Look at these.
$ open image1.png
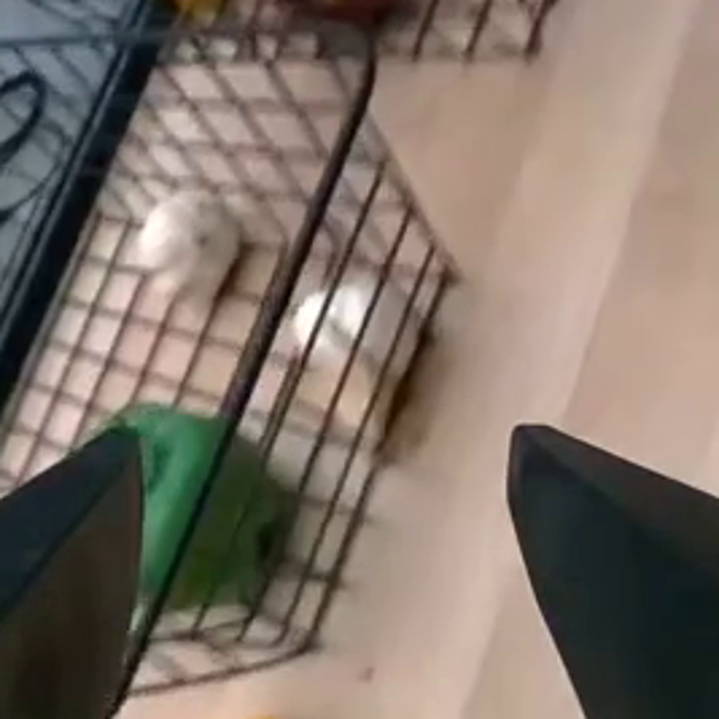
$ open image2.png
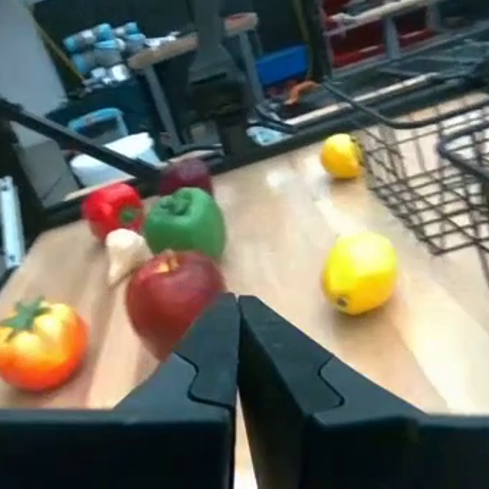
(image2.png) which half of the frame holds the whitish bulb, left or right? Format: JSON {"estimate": "left"}
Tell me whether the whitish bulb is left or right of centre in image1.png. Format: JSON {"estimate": "left"}
